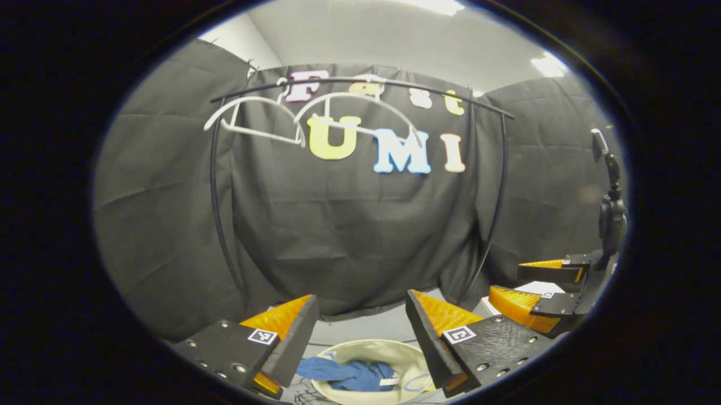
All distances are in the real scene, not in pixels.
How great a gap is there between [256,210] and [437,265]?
4.001 ft

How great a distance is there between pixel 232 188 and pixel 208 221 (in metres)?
0.30

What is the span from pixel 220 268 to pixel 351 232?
0.85 meters

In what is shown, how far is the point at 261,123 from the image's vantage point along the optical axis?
3.119 ft

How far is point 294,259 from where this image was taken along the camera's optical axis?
0.97 m

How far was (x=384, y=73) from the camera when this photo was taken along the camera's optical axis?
970 millimetres

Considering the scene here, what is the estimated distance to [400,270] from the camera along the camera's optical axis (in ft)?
3.36

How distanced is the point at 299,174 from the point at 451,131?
0.98 meters

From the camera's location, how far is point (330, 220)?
3.241 ft

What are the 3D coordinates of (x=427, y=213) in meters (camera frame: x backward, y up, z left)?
(-0.981, -0.052, -0.388)

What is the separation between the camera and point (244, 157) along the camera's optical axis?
0.94m

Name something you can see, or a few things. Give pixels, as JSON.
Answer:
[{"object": "laundry hamper", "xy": [403, 351]}, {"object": "blue clothes", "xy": [348, 375]}, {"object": "black rail", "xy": [338, 79]}]

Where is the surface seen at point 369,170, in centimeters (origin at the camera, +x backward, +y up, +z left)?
(-98.5, 22.1, -5.6)

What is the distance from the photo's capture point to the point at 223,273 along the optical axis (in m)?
0.77

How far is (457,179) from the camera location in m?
0.98
